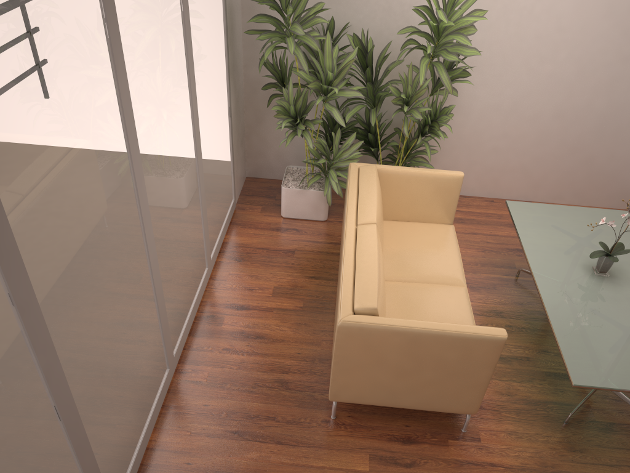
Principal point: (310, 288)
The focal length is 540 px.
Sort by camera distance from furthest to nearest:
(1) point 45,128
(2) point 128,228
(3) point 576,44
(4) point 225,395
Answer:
(3) point 576,44
(4) point 225,395
(2) point 128,228
(1) point 45,128

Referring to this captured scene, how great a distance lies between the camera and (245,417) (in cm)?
323

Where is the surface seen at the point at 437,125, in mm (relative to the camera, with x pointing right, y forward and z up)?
(988, 4251, 1277)

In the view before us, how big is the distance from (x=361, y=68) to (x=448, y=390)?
2.66 metres

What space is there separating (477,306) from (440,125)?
1.51 meters

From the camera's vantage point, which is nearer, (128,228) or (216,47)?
(128,228)

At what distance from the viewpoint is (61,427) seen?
2.01 meters

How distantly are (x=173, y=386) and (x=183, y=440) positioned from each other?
1.35 ft

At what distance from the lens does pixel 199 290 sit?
3.91 m

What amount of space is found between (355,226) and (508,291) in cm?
158

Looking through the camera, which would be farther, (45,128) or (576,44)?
(576,44)

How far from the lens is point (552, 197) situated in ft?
17.5

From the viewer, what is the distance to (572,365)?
2.91 meters

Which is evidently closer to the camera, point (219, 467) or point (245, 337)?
point (219, 467)

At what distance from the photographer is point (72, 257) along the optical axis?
1.98 metres

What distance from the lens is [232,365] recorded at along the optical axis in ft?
11.6

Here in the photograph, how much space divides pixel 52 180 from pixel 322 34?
3421mm

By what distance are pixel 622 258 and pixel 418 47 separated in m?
2.04

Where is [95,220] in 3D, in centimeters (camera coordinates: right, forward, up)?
(-85, 214, 27)

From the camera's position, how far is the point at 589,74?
4.57m

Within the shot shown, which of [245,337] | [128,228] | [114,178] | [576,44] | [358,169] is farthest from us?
[576,44]

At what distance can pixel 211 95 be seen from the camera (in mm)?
3774

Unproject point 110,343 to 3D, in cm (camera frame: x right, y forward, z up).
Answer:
(-89, 240, -24)
